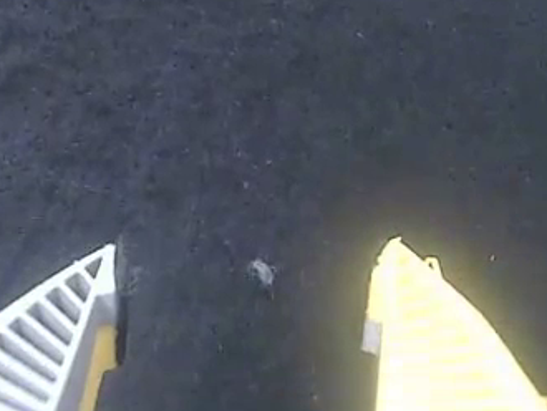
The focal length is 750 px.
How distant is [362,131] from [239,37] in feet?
0.15

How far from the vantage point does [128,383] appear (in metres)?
0.17

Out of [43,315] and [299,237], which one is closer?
[43,315]

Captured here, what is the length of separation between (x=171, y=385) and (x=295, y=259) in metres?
0.04

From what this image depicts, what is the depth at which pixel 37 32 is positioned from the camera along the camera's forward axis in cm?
21.1

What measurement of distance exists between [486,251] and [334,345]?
0.169 feet

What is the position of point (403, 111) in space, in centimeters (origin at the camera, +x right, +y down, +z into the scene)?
(3.8, -2.8, 22.5)

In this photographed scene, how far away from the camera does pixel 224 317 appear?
0.612 ft

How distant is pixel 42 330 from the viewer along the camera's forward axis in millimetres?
93

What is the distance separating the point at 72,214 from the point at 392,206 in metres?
0.09

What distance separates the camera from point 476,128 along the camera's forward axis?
228 millimetres

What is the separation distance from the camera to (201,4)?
0.23m

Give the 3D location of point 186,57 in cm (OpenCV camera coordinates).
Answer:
(-2.5, -4.4, 21.8)

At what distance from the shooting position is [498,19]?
24.9 centimetres

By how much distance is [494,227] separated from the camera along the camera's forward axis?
0.21m

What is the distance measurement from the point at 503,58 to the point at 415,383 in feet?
0.54

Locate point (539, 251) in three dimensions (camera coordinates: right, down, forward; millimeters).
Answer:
(71, 12, 213)

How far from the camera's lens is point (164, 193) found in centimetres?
19.7

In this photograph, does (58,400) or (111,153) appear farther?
(111,153)

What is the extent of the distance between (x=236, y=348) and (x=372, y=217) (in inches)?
2.07

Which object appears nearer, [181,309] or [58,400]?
[58,400]
